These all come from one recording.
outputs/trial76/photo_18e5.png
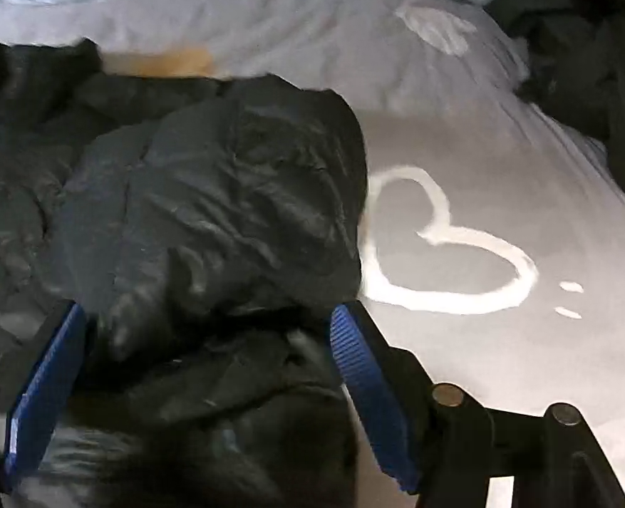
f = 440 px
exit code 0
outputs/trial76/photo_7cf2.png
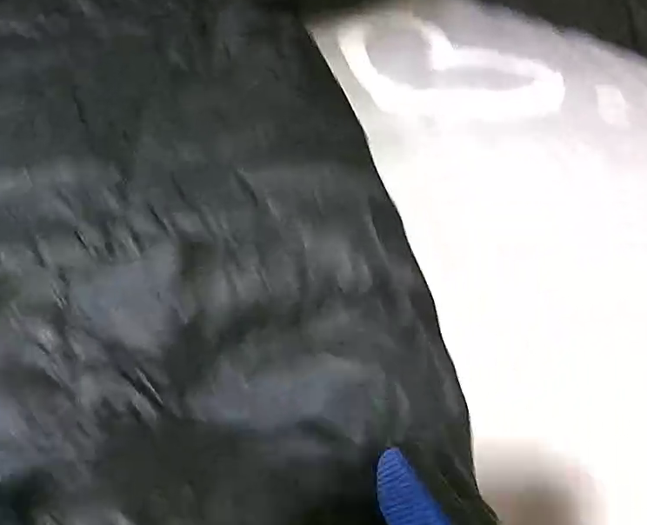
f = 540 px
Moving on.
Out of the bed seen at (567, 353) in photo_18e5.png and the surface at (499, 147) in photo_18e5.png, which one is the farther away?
the surface at (499, 147) in photo_18e5.png
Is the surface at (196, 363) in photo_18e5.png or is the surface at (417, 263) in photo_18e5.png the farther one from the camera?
I'd go with the surface at (417, 263) in photo_18e5.png.
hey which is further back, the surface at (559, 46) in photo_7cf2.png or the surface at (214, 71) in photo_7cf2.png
Looks like the surface at (559, 46) in photo_7cf2.png.
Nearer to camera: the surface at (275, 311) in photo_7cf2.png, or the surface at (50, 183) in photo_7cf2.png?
The surface at (275, 311) in photo_7cf2.png is the nearer one.
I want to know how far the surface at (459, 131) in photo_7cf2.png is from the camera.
Approximately 25.0 centimetres.
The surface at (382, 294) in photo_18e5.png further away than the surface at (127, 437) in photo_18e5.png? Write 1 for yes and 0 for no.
1
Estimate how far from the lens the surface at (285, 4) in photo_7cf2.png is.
Around 28.8 centimetres.
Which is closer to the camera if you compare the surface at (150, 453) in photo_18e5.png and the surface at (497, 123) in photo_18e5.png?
The surface at (150, 453) in photo_18e5.png is closer.
